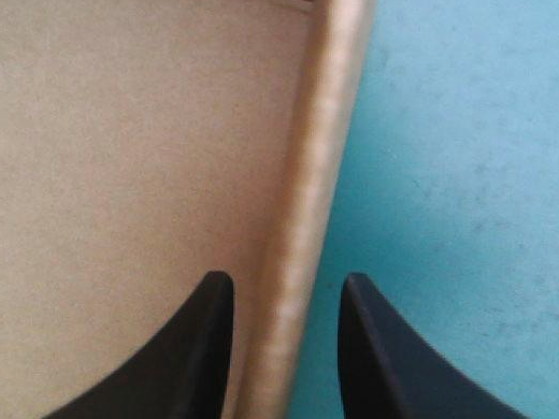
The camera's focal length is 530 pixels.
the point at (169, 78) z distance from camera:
15.5cm.
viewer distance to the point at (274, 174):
15.6cm.
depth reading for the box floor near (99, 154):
16.2cm.
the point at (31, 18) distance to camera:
15.8cm.
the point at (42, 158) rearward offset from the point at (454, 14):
2.2cm.
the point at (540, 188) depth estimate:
14.8cm.
